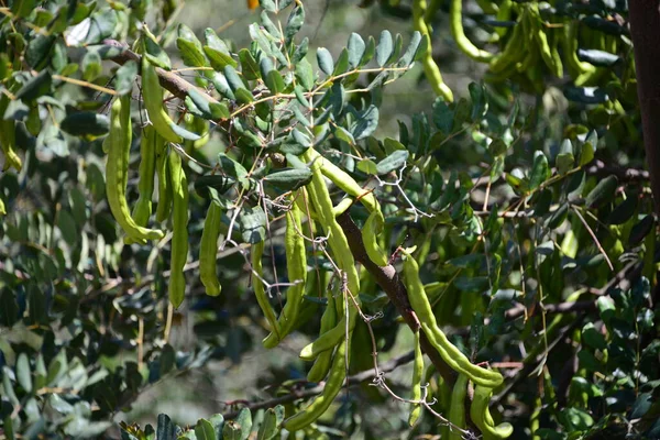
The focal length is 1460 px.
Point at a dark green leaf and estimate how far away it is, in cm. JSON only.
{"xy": [86, 124], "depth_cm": 123.0}
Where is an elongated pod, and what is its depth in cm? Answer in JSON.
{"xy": [178, 230], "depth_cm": 132.2}
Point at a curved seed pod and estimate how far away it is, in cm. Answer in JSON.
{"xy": [338, 254], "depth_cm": 131.1}
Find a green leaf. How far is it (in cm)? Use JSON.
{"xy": [289, 178], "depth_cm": 125.2}
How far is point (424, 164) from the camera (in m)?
1.562
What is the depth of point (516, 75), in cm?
188.5
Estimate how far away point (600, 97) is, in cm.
167.7
